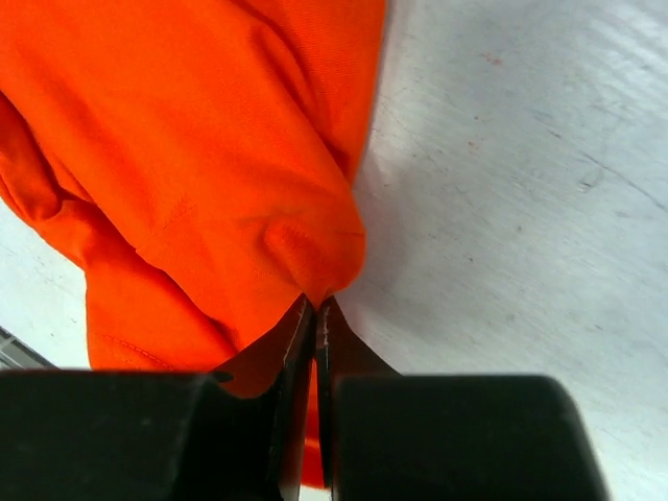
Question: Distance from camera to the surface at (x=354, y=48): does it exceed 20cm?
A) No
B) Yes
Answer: A

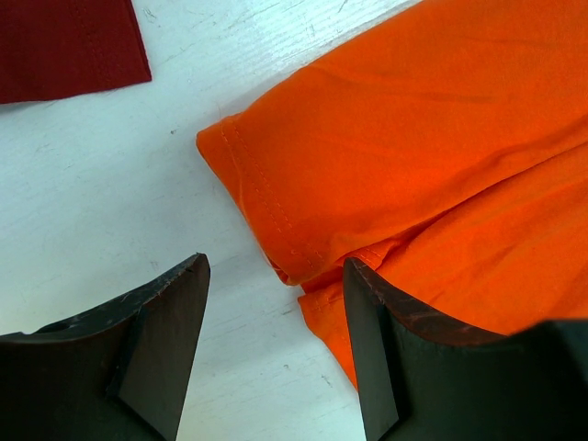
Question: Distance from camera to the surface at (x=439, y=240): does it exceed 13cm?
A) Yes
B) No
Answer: A

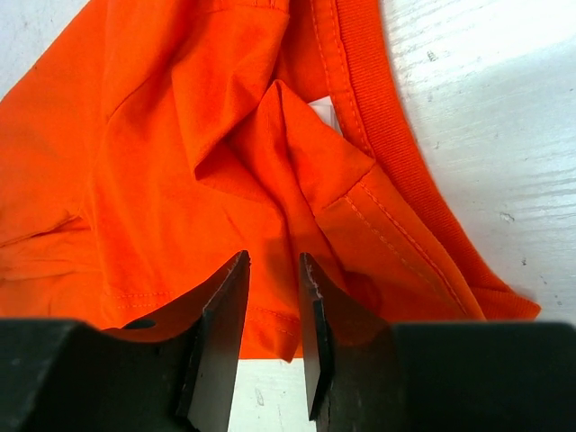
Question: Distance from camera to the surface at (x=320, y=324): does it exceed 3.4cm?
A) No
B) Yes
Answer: B

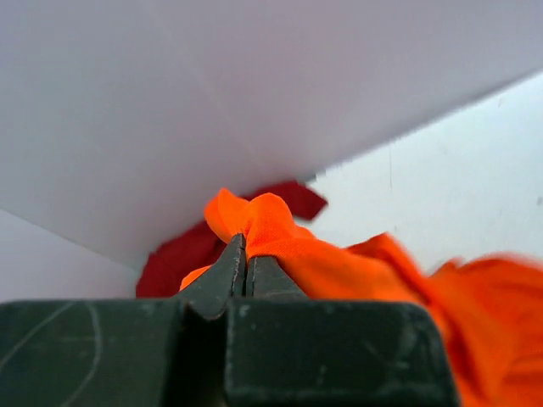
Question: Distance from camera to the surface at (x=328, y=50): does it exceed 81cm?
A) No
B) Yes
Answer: A

